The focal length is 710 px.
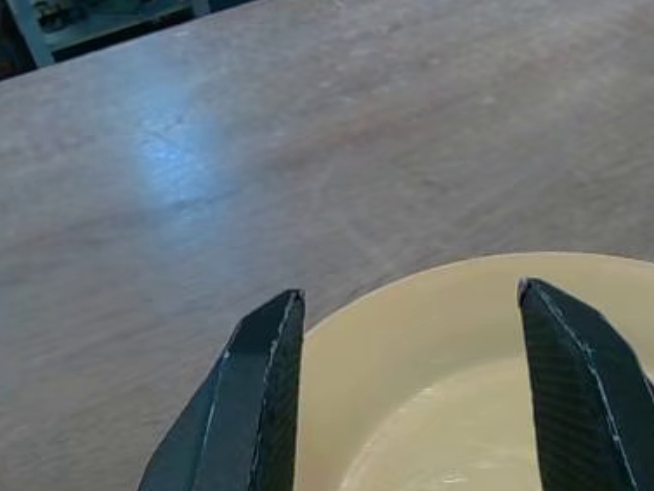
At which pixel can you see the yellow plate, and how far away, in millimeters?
[460,471], 205 millimeters

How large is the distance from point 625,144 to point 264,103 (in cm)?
20.0

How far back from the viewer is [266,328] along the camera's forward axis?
0.093 m

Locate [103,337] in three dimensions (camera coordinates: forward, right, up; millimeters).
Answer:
(282, -87, -36)

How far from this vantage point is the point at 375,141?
1.182ft

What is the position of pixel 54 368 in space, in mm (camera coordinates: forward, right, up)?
(273, -103, -47)

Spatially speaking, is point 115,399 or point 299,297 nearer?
point 299,297

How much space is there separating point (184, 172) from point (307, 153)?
0.064m

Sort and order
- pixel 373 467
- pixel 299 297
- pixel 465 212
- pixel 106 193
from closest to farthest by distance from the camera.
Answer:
pixel 299 297, pixel 373 467, pixel 465 212, pixel 106 193

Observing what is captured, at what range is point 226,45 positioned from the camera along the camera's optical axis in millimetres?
485

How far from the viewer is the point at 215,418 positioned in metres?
0.078

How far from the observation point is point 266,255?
0.303 meters

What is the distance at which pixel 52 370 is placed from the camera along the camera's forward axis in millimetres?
273

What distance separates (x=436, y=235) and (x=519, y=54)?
171mm

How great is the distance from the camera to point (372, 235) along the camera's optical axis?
11.88 inches

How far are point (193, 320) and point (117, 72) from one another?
262 millimetres

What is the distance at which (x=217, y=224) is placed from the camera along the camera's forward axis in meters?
0.326

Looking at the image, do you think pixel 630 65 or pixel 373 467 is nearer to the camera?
pixel 373 467
